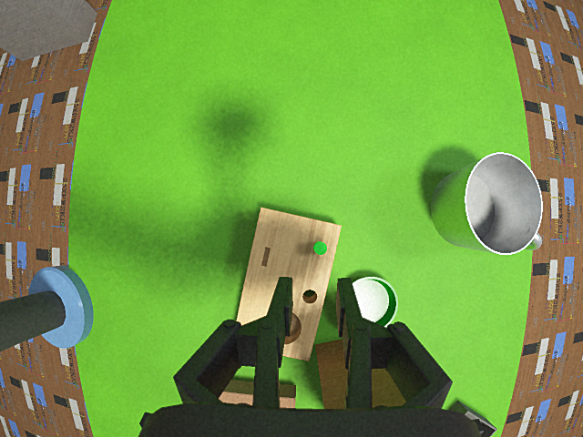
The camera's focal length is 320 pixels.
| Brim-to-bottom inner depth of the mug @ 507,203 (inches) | 2.8 |
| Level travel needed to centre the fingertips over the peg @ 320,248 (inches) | 0.8 |
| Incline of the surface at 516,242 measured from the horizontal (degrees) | 88 |
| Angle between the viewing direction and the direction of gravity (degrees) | 3 |
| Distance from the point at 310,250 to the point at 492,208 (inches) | 7.5 |
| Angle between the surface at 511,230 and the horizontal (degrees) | 88 |
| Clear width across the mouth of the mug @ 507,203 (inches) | 3.1 |
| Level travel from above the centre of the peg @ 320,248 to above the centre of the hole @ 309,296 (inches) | 1.6 |
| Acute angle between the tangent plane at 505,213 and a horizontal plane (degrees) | 87 |
